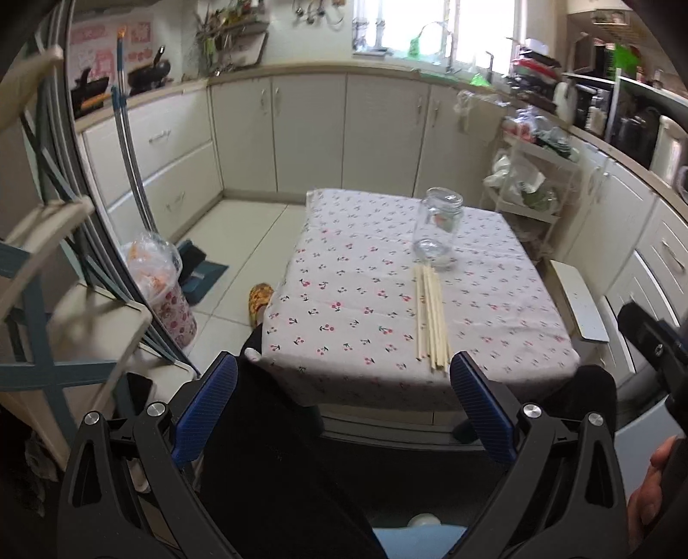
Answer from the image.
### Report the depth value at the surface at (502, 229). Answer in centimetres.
It's roughly 58.0 centimetres from the lens.

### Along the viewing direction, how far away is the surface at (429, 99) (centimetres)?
Roughly 91.5 centimetres from the viewpoint.

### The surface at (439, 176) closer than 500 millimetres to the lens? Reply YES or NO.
NO

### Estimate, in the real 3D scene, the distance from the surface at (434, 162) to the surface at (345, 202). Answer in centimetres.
About 75.2 centimetres.

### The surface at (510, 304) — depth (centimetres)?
I'd estimate 40.1 centimetres.

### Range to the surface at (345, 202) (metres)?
About 0.621 metres from the camera.

